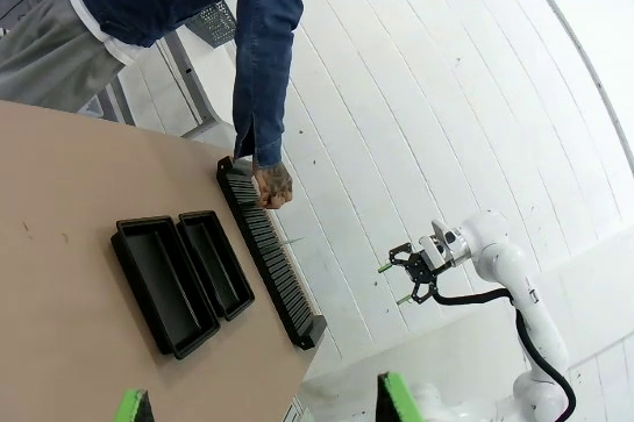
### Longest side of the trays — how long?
Around 7.5 in

